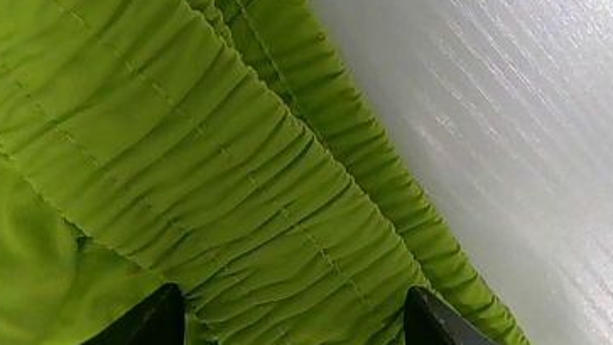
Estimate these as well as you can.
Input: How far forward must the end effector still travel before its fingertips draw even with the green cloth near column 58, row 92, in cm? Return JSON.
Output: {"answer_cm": 1.9}
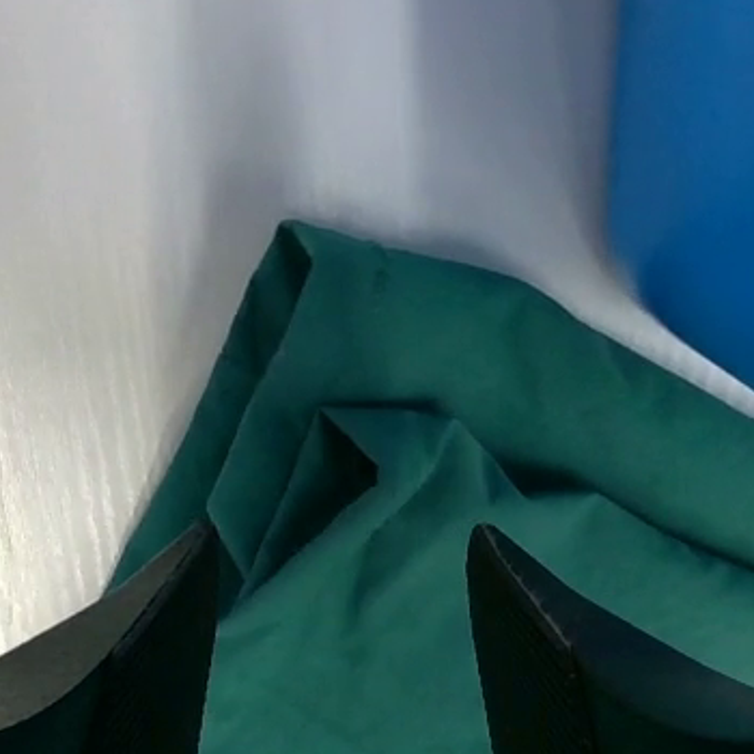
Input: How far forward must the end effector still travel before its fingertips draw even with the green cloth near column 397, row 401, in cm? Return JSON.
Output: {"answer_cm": 4.4}
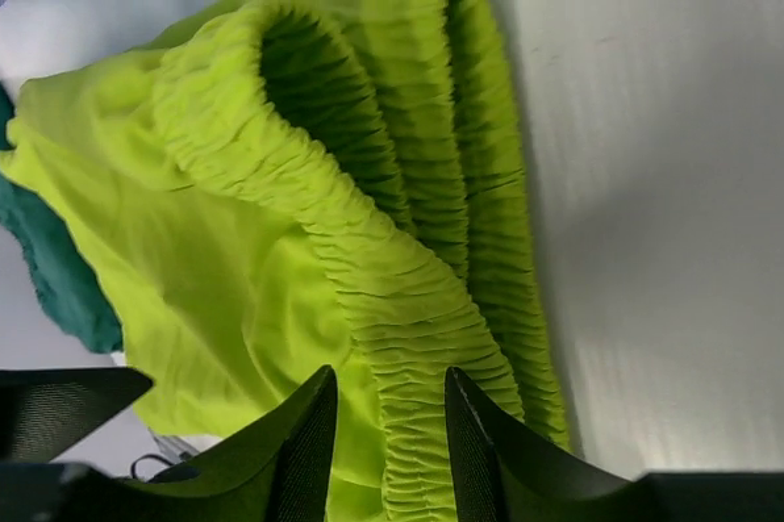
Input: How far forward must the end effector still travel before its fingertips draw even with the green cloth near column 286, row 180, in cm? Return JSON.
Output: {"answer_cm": 1.8}
